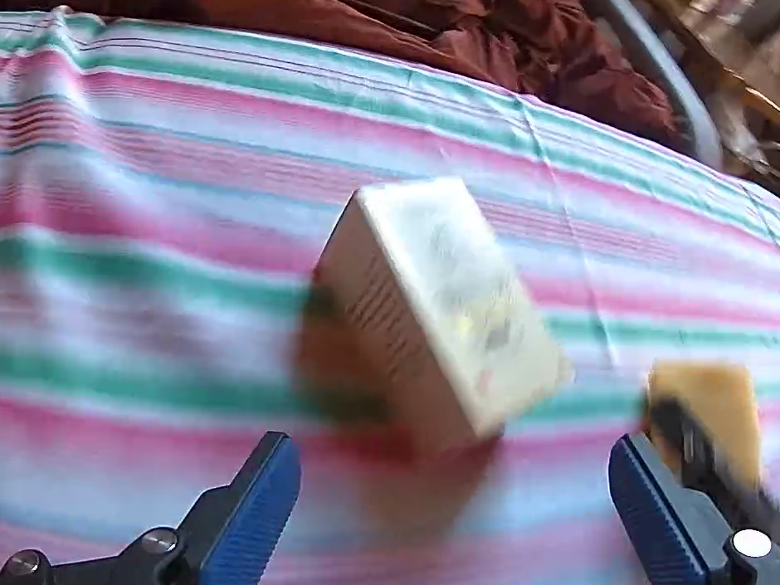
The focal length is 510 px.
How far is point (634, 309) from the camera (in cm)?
30.1
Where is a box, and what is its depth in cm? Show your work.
Location: (441, 305)
Opposite edges: (363, 186), (503, 426)
Size in pixels = √((503 - 363)² + (426 - 186)²) = 278 px
Actual size ≈ 9.8 cm
Depth = focal length · actual size / size in pixels = 510 · 9.8 / 278 = 18.0 cm
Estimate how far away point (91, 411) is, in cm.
13.8
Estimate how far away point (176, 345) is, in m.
0.165
